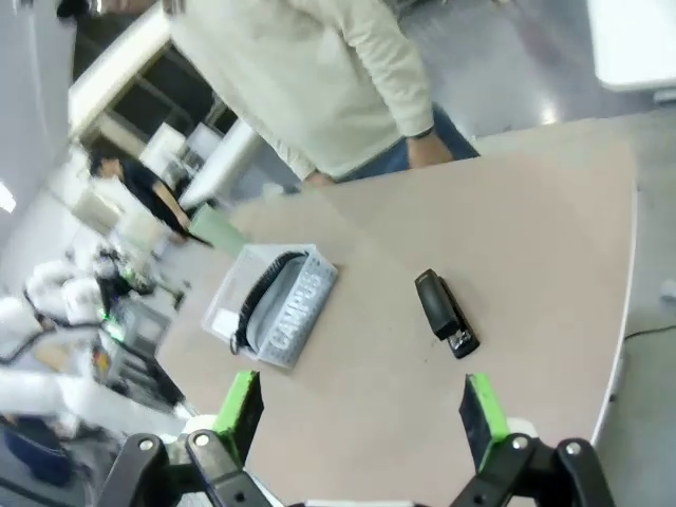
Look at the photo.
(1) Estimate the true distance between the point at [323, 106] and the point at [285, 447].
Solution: approx. 61.9 cm
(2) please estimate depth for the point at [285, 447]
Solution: approx. 53.3 cm
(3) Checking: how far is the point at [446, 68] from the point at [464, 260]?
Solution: approx. 252.0 cm
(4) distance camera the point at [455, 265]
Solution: approx. 49.9 cm
